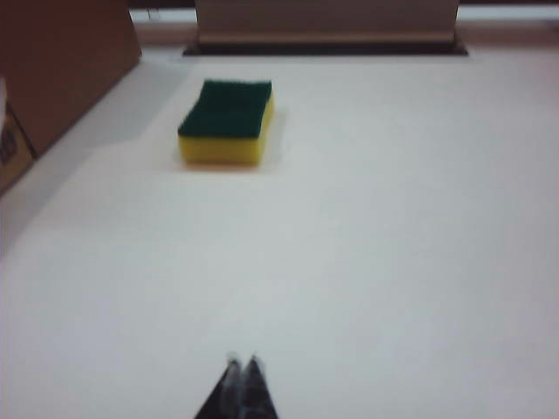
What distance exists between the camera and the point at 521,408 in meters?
0.19

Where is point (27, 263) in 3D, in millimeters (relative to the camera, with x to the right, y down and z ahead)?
(-170, 36, 273)

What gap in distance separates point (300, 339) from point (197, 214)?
12.9cm

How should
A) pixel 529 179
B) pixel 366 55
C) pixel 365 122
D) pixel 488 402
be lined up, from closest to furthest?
pixel 488 402 → pixel 529 179 → pixel 365 122 → pixel 366 55

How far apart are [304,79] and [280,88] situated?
0.04 m

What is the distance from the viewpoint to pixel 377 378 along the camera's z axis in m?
0.20

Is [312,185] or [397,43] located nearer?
[312,185]

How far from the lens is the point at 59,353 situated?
22.2 centimetres

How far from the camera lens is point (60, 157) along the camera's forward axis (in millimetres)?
368

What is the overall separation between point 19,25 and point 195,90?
0.582ft

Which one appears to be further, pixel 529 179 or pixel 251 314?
pixel 529 179

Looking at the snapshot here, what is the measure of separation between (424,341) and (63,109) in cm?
37.8

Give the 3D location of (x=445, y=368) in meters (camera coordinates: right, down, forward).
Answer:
(0.085, 0.082, 0.205)

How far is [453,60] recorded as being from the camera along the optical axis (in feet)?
1.63

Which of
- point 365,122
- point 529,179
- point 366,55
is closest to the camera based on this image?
point 529,179

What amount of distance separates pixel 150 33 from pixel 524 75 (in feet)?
1.70

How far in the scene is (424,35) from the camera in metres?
0.57

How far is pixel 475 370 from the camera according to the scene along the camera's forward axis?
204 mm

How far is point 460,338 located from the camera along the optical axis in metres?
0.22

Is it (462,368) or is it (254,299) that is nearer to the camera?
(462,368)

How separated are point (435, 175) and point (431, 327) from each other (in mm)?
144

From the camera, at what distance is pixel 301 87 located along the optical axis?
45.9 cm

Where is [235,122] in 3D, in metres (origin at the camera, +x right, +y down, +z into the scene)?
(-0.038, -0.075, 0.346)
